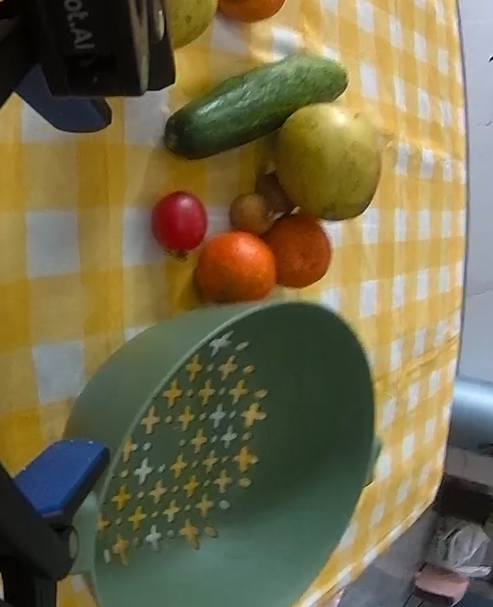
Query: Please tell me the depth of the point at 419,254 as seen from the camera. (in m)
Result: 0.493 m.
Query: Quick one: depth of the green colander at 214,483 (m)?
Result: 0.326 m.
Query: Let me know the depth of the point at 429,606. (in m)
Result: 2.067 m.
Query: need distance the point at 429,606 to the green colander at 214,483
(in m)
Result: 2.394 m.
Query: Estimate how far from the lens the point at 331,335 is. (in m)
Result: 0.270 m.
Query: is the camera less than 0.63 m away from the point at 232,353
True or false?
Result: True.
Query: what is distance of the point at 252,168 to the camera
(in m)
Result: 0.310 m.
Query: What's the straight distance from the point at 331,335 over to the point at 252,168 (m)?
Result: 0.116 m.
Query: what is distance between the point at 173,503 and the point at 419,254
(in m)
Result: 0.337 m.
